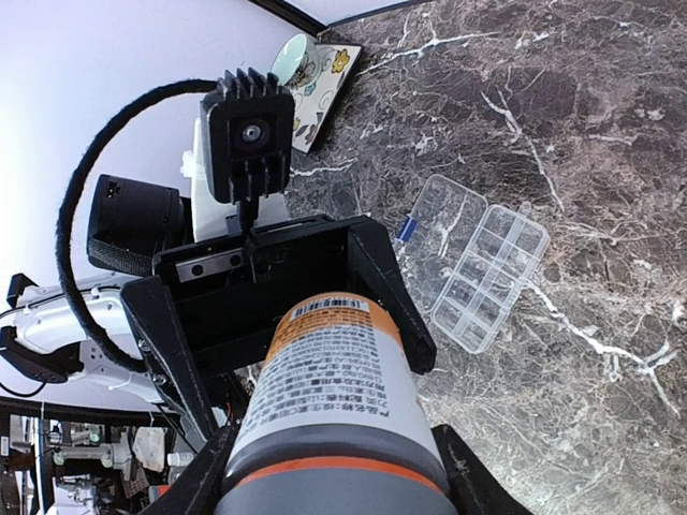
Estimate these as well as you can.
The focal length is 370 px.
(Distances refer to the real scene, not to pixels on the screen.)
1. Distance of pixel (x=463, y=393) relative to pixel (x=464, y=403)? A rough figure will do. Tell me briefly.
Looks like 1 centimeter.
2. Distance of pixel (x=133, y=225) relative to pixel (x=70, y=350)? A rough figure will do. Tell me briefly.
Looks like 27 centimeters.
3. Distance of pixel (x=298, y=102) relative to pixel (x=142, y=86)? A rough figure will do. Tell me briefly.
Looks like 31 centimeters.
4. Of pixel (x=100, y=356) and pixel (x=298, y=102), which sits deeper in the scene? Tell me briefly.
Pixel (x=298, y=102).
